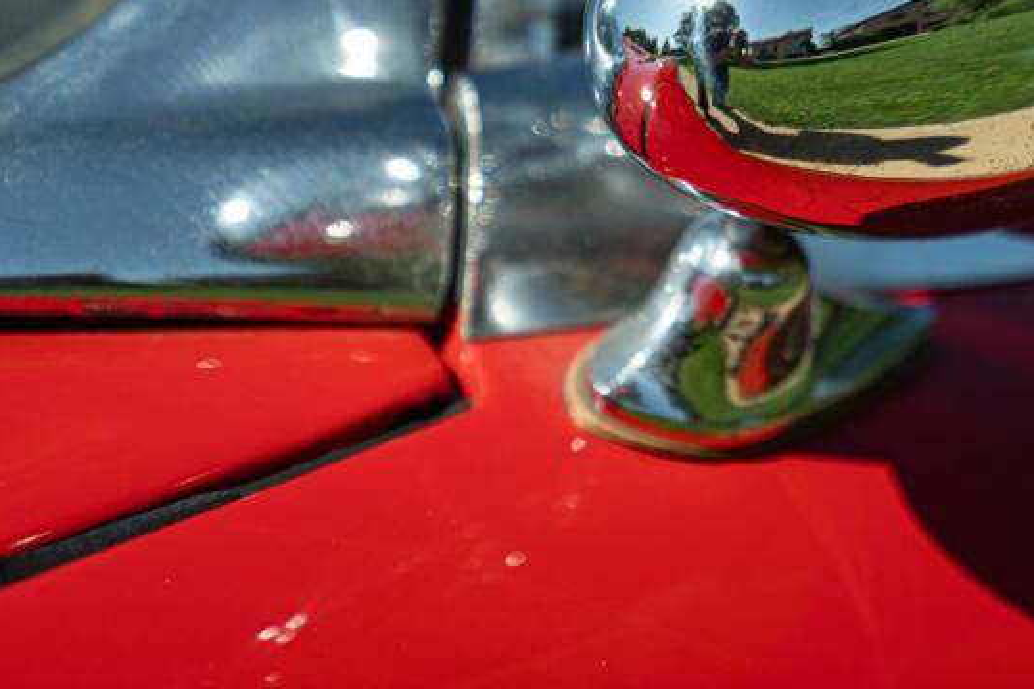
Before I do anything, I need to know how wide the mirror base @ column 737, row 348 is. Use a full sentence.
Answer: Side to side, the width of the mirror base @ column 737, row 348 is about 0.040 m.
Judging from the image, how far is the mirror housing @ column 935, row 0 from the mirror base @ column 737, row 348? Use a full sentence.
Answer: As the crow flies, the mirror housing @ column 935, row 0 to the mirror base @ column 737, row 348 is 0.088 m.
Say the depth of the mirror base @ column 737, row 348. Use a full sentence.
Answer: In camera coordinates, the mirror base @ column 737, row 348 has a depth of 0.575 m.
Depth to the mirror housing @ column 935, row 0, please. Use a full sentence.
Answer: The distance between the camera and the mirror housing @ column 935, row 0 comes out to 0.518 m.
